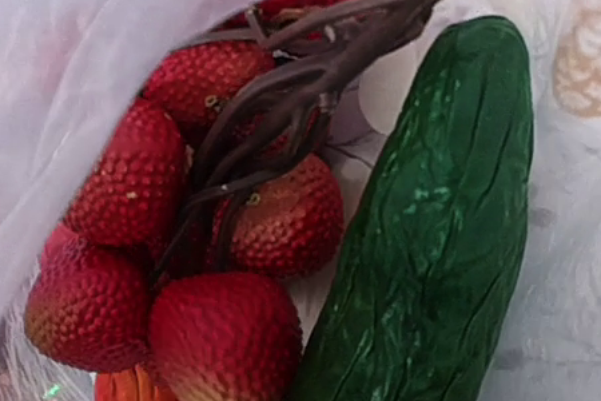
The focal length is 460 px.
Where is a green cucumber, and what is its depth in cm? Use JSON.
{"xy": [402, 345], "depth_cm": 7.5}
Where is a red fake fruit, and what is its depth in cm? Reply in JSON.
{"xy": [223, 329], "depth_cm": 9.2}
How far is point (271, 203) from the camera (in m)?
0.112
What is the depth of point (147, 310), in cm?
10.4
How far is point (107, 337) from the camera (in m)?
0.097
